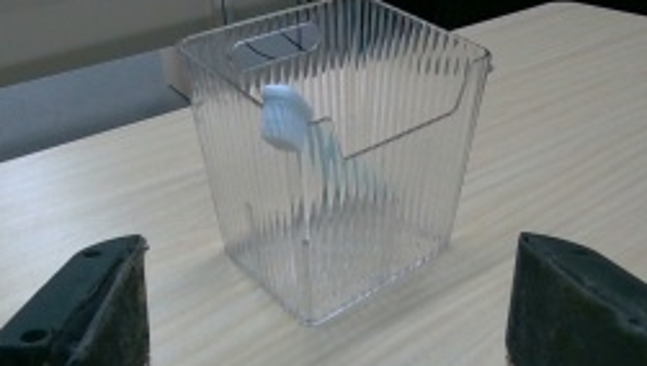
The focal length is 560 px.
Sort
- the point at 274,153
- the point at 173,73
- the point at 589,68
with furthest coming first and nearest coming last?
the point at 173,73, the point at 589,68, the point at 274,153

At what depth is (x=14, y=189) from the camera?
375 mm

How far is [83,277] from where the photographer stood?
0.08m

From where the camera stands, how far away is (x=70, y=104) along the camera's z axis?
229.9 centimetres

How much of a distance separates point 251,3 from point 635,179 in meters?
1.57

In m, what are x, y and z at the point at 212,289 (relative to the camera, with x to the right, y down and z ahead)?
(-0.056, 0.054, 0.278)

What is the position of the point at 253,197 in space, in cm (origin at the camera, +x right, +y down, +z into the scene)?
(-3.1, 0.6, 24.2)

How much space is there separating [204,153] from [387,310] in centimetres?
11.3

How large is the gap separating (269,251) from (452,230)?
115 mm

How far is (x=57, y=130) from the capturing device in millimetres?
2118

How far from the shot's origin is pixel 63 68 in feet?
5.32

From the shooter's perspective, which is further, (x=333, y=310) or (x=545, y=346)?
(x=333, y=310)

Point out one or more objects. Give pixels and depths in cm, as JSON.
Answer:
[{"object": "bin", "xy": [333, 158], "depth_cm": 21.1}]

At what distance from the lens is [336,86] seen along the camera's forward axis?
0.32 meters

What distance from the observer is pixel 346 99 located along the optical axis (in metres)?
0.32

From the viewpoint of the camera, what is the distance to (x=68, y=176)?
1.274 feet

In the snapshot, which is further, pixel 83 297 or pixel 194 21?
pixel 194 21

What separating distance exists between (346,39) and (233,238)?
0.400ft
